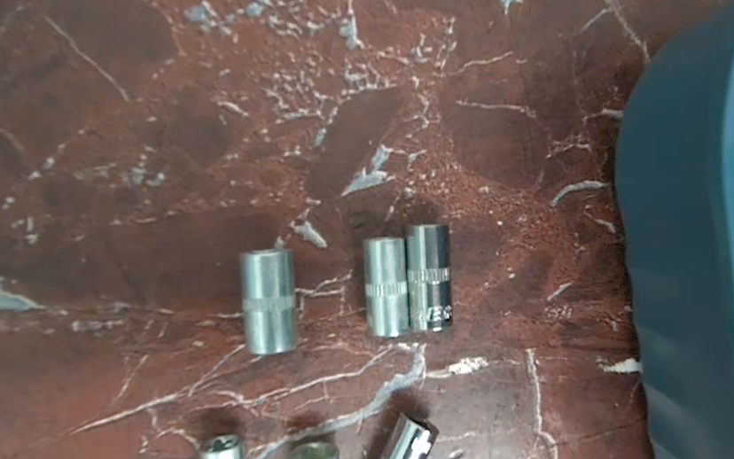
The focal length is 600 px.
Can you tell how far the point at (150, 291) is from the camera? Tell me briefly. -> Its depth is about 6.2 inches.
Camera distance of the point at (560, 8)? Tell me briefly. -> That's 6.5 inches.
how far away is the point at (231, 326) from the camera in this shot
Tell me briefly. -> About 6.2 inches.
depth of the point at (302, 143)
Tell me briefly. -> Somewhere near 6.2 inches.
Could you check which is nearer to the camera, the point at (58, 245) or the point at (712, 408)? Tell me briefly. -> the point at (712, 408)
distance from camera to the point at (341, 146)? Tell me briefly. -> The camera is 6.3 inches from the point at (341, 146).
